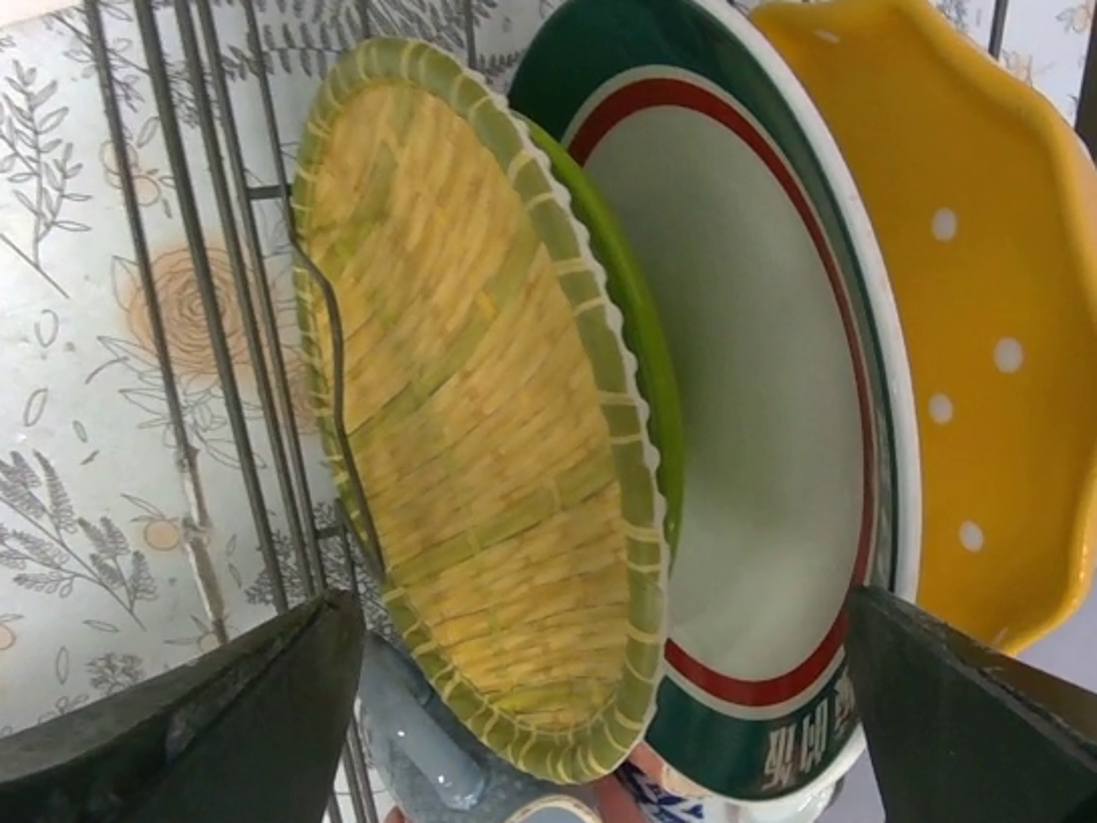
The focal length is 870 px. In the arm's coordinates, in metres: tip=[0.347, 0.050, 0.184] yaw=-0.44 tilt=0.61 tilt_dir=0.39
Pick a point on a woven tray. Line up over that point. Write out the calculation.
Woven tray: pixel (494, 407)
Spot straight below the gripper: (438, 413)
Error right in the image ≈ 0.008 m
Error up in the image ≈ 0.009 m
Image right, in the arm's axes = (cos(yaw), sin(yaw)) = (cos(-0.44), sin(-0.44)) = (0.905, -0.426)
Image up, in the arm's axes = (-sin(yaw), cos(yaw)) = (0.426, 0.905)
Move = error right · image right + error up · image up = 0.008 · (0.905, -0.426) + 0.009 · (0.426, 0.905) = (0.011, 0.005) m
New position = tip + move = (0.347, 0.050) + (0.011, 0.005) = (0.358, 0.055) m
Length of the move = √(0.011² + 0.005²) = 0.012 m
Already lined up (within 0.02 m)? 0.012 < 0.02, so yes
